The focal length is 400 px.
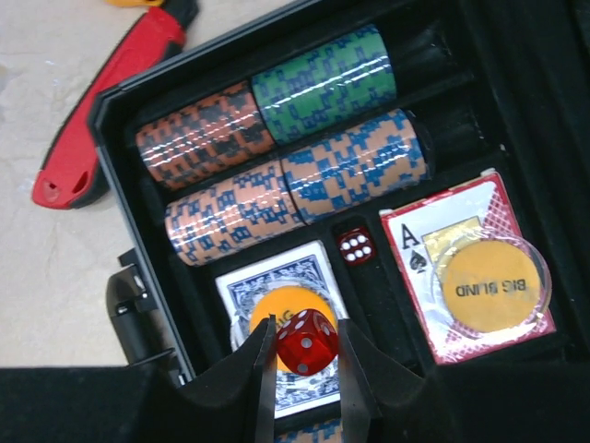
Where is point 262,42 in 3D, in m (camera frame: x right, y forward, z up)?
(-0.017, 0.207, 0.092)

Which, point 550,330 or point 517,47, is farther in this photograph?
point 550,330

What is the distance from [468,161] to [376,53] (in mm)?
74

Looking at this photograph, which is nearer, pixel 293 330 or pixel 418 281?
pixel 293 330

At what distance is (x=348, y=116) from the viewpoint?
21.0 centimetres

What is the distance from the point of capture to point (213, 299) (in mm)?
234

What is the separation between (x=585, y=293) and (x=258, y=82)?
0.632ft

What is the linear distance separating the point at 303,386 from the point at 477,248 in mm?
122

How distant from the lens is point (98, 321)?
27.9cm

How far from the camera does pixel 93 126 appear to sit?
21.4cm

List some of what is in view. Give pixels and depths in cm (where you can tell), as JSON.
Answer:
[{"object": "red die", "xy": [309, 343], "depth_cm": 12.7}, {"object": "blue deck", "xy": [249, 277], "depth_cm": 23.1}, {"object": "red deck", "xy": [405, 249], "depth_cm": 21.3}, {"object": "orange-centred disc", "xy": [281, 309]}]

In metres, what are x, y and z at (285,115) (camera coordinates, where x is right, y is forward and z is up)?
(-0.005, 0.204, 0.053)

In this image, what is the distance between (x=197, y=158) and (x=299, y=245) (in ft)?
0.24

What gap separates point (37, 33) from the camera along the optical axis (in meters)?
0.27

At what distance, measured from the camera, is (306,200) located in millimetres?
203

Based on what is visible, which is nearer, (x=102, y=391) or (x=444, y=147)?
(x=102, y=391)

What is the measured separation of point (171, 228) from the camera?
214mm

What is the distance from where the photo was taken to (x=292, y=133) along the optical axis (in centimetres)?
21.1
